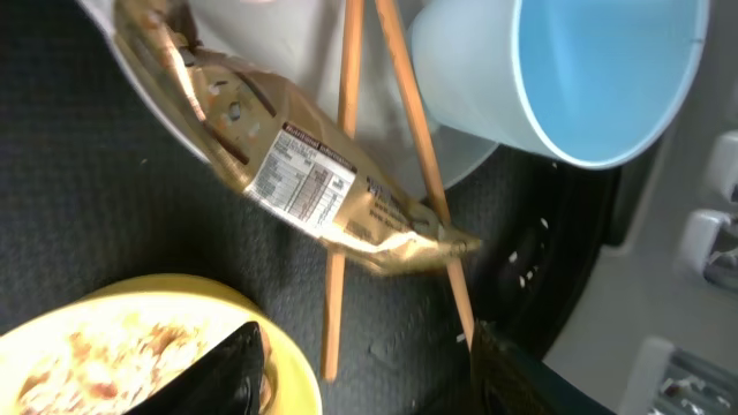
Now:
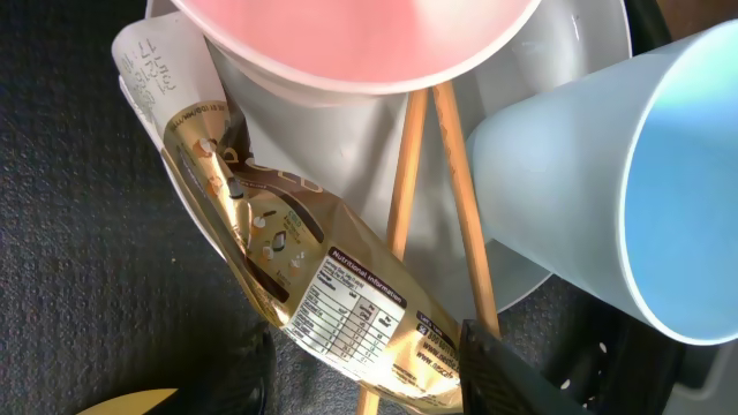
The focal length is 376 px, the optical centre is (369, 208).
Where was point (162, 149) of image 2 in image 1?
[113, 34]
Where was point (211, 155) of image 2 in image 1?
[160, 25]
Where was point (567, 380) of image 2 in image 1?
[514, 253]
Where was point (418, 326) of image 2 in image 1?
[368, 188]
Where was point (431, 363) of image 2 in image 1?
[383, 220]
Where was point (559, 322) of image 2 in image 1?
[505, 202]
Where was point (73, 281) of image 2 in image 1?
[51, 186]
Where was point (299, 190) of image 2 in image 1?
[249, 71]
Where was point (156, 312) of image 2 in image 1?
[135, 211]
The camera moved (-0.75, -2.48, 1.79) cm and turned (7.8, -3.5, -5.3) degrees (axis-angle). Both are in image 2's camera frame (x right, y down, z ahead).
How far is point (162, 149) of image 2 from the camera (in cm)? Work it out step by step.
Same point in image 1: (113, 34)
Lens distortion: small
Without the rotation = (113, 34) rotated by (-7.8, 3.5, 5.3) degrees = (171, 78)
Disparity in y = 78 - 149 = -71 px
Pixels from centre = 78 - 208 = -130 px
Depth = (focal length * move down - pixels from centre * move ahead) / disparity = (376 * (-2.48) - (-130) * 1.79) / (-71) = (-932.48 - (-232.7)) / (-71) = -699.78 / (-71) = 9.9 cm
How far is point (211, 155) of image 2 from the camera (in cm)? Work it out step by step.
Same point in image 1: (160, 25)
Lens distortion: small
Without the rotation = (160, 25) rotated by (-7.8, 3.5, 5.3) degrees = (213, 73)
Disparity in y = 73 - 155 = -82 px
Pixels from centre = 73 - 208 = -135 px
Depth = (focal length * move down - pixels from centre * move ahead) / disparity = (376 * (-2.48) - (-135) * 1.79) / (-82) = (-932.48 - (-241.65)) / (-82) = -690.83 / (-82) = 8.4 cm
